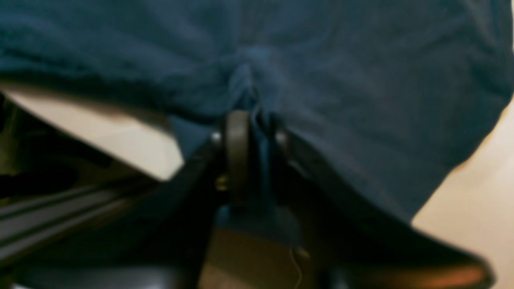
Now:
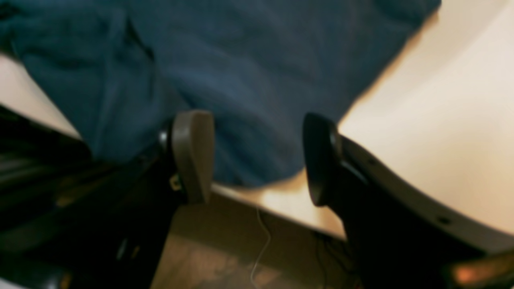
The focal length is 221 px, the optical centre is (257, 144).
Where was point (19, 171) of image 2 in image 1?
[104, 204]
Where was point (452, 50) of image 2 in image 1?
out of view
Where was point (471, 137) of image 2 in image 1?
out of view
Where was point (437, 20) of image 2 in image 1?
out of view
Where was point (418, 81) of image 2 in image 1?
[512, 152]
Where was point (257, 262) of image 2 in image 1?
out of view
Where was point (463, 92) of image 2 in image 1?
out of view
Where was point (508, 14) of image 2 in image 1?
out of view
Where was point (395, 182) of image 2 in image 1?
on the gripper
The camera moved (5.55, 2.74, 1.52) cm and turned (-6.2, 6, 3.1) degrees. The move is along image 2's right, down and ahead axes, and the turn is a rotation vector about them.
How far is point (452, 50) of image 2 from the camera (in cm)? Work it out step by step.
Same point in image 1: out of view, so can't triangulate
Depth ≈ 17.9 cm
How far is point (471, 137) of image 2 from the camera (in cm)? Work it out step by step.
Same point in image 1: out of view, so can't triangulate
Depth ≈ 18.9 cm
